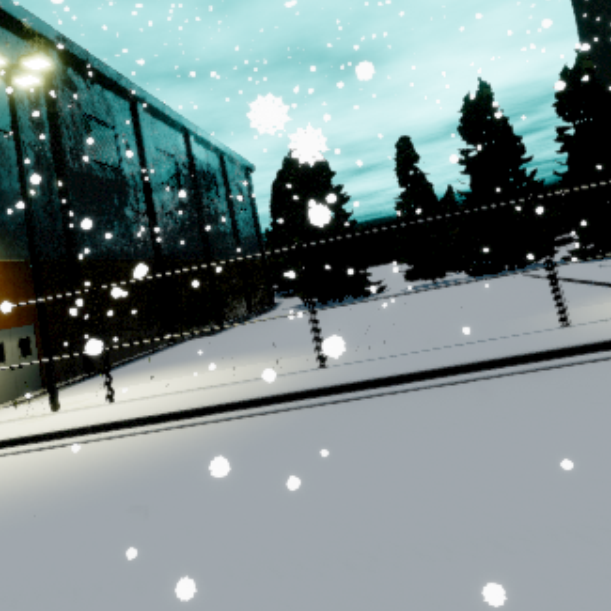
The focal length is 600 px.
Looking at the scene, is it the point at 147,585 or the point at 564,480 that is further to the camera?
the point at 564,480

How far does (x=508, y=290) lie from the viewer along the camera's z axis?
2827 centimetres

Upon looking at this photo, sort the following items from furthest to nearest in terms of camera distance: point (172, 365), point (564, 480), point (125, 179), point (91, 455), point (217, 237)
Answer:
point (217, 237) > point (125, 179) > point (172, 365) > point (91, 455) > point (564, 480)

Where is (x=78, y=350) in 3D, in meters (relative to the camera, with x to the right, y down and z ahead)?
(-9.86, 1.75, 26.21)

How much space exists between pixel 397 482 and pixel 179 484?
3.22 metres

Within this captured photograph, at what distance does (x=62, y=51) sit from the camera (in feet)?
87.0

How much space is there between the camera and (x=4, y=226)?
22.0m

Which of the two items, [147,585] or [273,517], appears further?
[273,517]

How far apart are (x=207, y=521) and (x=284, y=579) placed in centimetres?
193

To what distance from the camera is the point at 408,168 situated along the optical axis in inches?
1776

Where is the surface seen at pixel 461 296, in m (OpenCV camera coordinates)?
(7.53, -0.73, 30.25)

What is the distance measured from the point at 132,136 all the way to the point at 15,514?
3033cm

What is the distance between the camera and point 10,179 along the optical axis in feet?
74.3

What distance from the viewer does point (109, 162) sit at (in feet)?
105

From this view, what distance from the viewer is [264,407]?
12.7m

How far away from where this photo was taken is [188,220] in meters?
43.6

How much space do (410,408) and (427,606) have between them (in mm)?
5871

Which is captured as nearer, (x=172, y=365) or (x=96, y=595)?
(x=96, y=595)

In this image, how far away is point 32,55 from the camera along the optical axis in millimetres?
15579

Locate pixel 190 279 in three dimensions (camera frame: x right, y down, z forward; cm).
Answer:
(-810, -211, 4201)

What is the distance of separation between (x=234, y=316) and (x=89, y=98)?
24737 mm

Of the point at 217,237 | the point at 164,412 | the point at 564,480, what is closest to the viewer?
the point at 564,480

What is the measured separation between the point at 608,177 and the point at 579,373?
30.2 m
